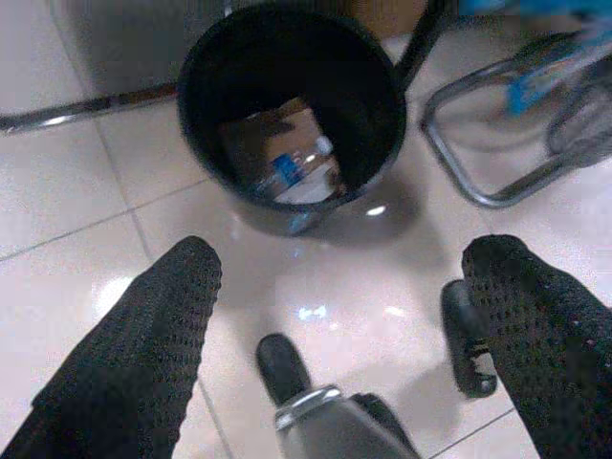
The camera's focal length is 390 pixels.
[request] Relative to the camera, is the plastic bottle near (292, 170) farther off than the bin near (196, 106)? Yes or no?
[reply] Yes.
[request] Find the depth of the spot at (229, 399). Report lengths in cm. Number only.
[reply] 58.5
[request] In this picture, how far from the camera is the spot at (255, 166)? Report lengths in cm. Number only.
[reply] 61.0
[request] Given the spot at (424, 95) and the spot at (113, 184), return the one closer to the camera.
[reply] spot at (113, 184)
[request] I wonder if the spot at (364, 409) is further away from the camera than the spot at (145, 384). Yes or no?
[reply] Yes.
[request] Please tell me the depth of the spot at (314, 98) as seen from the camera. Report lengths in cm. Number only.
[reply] 60.0
